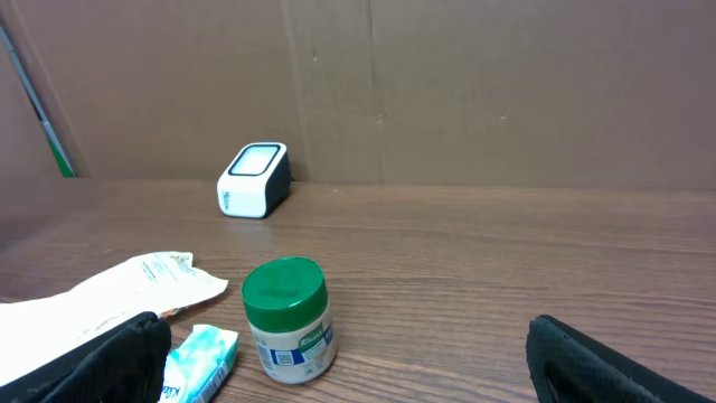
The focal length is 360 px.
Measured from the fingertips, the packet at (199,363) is 253 mm away.
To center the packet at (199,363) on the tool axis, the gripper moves 126 mm left and 170 mm down.
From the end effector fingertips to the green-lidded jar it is 192 mm.
